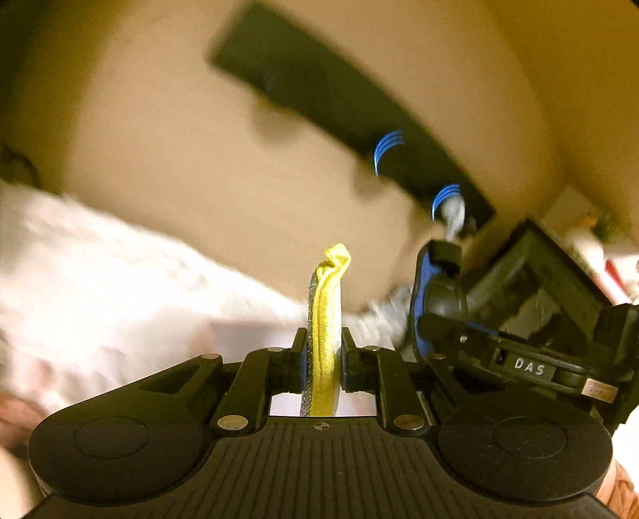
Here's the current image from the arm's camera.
Looking through the camera, the white cloth seen at 99,280 is about 0.240 m away.
From the viewpoint of this photo, the surface at 161,179 is 0.275 m away.
The z-distance from the camera to the surface at 450,387 is 0.070 m.
The Euclidean distance from the white cloth seen at 99,280 to the surface at 450,387 measures 0.311 m.
In the comparison between the surface at 506,159 and the surface at 292,33, the closer to the camera is the surface at 292,33.
The surface at 98,88 lies at roughly 0.185 m from the camera.
When the surface at 381,229 and the surface at 119,129 are compared by camera distance, the farther is the surface at 381,229.
The real-world distance between the surface at 98,88 and the surface at 381,229 is approximately 0.395 m.
